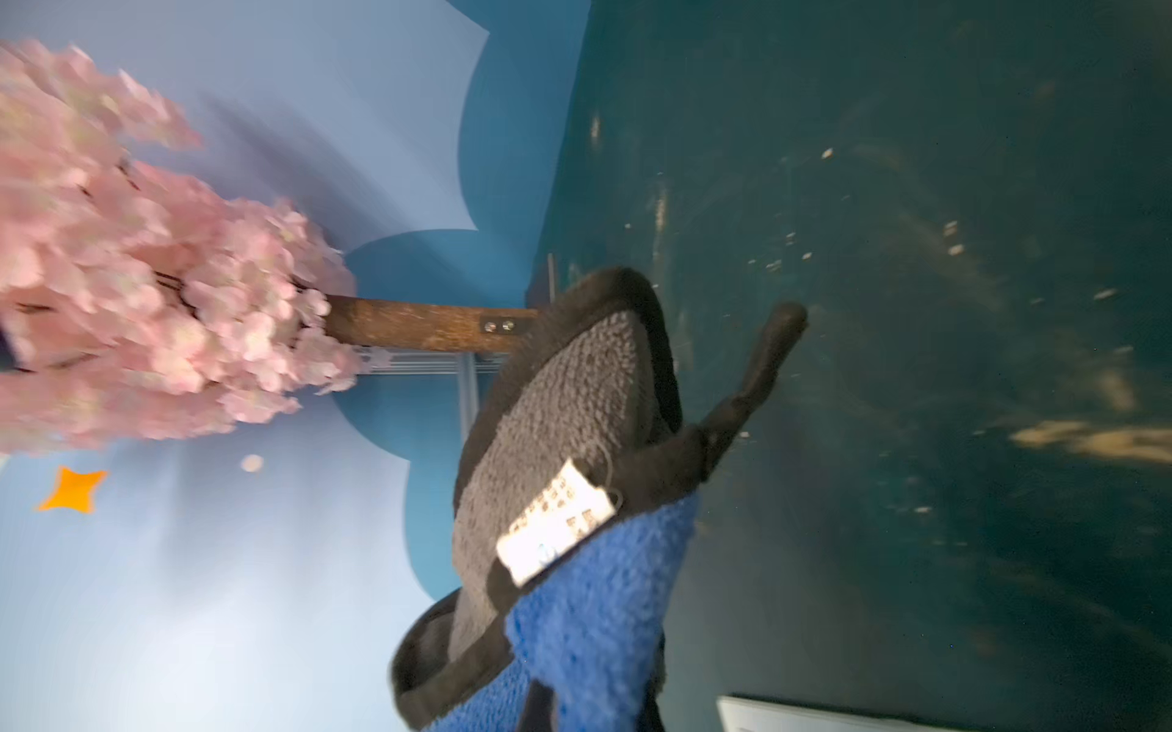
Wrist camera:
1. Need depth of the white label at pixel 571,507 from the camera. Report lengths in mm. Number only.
78
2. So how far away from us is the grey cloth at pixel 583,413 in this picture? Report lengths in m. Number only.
0.082
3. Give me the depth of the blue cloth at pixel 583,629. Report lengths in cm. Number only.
7.1
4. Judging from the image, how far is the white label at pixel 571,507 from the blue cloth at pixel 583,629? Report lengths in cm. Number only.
1.9
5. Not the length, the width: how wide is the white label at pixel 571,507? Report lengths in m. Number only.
0.012
